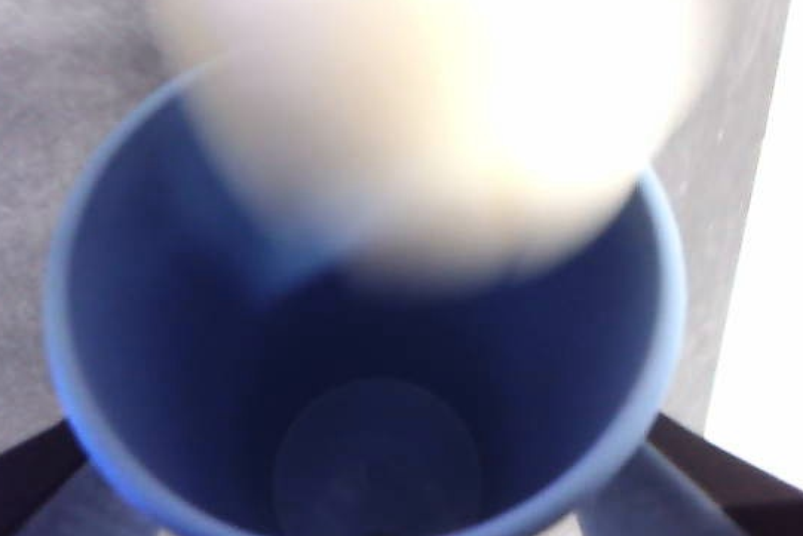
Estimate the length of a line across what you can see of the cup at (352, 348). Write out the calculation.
Actual span ≈ 6.8 cm
Endpoints: (46, 281), (653, 415)
Span in pixels = √((653 - 46)² + (415 - 281)²) = 622 px
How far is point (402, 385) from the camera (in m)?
0.16
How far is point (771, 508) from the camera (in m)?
0.07
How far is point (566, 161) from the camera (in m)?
0.10
